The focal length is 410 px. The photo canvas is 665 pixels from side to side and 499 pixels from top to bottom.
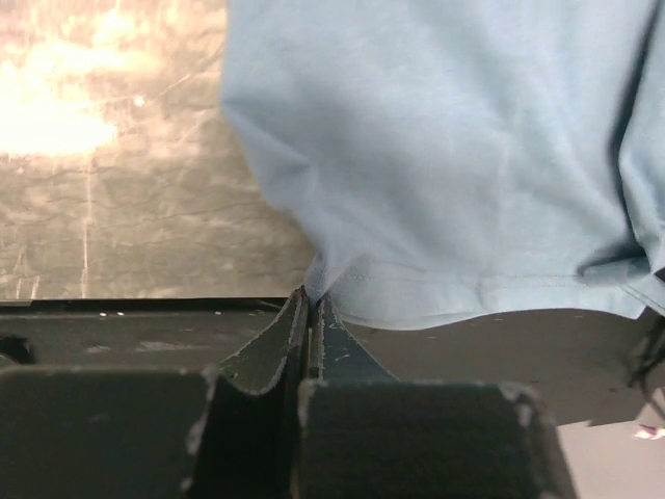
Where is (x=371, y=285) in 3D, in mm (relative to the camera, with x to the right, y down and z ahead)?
(20, 17, 205)

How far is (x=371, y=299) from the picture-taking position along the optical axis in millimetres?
207

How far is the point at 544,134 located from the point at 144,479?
0.21m

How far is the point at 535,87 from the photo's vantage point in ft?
0.60

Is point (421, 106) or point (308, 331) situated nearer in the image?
point (308, 331)

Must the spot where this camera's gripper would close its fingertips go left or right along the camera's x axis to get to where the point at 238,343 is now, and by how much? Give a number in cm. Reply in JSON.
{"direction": "left", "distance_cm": 3.9}

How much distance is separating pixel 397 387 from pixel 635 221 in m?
0.26

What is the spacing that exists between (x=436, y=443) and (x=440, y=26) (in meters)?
0.17

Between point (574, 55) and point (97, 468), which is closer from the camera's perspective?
point (97, 468)

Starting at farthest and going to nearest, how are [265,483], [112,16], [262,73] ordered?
[262,73]
[112,16]
[265,483]

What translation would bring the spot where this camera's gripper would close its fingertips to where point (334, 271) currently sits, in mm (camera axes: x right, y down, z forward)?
(7, -9, 39)

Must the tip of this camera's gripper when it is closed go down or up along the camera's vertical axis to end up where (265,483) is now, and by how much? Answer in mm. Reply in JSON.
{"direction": "down", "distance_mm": 18}

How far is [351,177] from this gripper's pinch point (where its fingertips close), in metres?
0.06

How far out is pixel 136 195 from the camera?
156mm

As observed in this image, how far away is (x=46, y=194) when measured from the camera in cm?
14.5

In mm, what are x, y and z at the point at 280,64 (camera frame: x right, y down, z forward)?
(-19, -70, 151)

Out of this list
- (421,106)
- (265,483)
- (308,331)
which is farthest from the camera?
(421,106)

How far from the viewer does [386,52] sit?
160 millimetres

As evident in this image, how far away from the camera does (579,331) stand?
29.1cm

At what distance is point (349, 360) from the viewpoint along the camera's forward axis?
8.4 cm

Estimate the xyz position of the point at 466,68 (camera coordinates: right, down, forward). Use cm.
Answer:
(5.8, -7.9, 17.2)

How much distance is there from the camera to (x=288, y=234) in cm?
18.4

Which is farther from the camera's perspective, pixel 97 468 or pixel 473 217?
pixel 473 217

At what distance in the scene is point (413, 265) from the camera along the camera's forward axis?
0.687ft

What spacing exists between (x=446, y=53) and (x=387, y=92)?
3.0cm

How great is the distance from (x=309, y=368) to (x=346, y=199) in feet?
0.37

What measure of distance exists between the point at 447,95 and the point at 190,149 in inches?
4.33
